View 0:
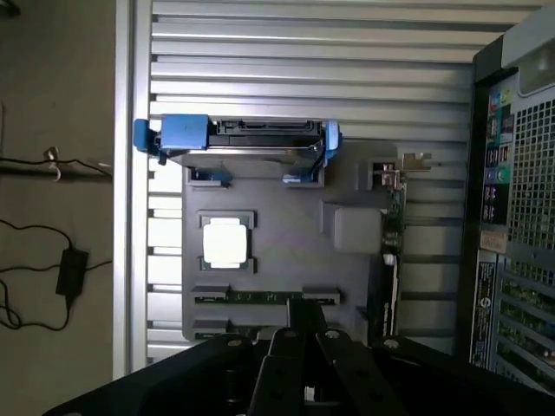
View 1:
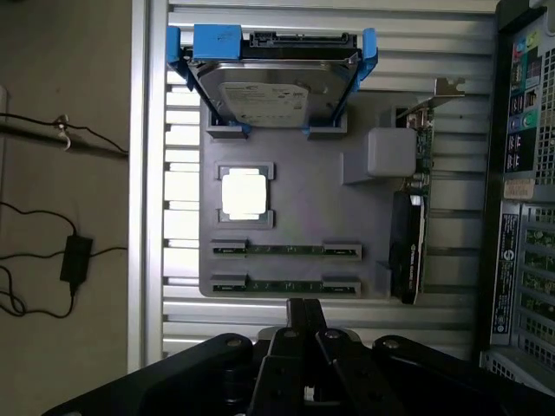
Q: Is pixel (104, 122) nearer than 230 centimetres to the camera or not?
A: yes
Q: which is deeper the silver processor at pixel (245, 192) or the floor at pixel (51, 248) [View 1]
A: the floor
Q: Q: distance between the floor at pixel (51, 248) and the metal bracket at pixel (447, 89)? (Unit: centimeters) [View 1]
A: around 137.3 centimetres
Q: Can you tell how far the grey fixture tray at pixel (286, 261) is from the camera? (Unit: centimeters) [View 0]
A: around 34.5 centimetres
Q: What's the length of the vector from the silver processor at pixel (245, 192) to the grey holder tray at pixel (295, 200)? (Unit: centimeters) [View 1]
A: around 5.0 centimetres
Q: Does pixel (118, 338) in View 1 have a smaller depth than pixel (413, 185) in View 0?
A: no
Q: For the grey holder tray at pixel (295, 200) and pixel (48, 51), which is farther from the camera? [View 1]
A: pixel (48, 51)
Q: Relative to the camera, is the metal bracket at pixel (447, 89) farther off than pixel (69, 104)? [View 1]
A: no
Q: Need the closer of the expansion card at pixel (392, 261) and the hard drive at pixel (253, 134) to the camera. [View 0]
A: the hard drive
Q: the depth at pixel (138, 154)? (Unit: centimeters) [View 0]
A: around 35.4 centimetres
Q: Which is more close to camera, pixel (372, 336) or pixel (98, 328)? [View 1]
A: pixel (372, 336)
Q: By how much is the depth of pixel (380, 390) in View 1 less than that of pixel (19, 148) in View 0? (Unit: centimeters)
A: 112.7 centimetres
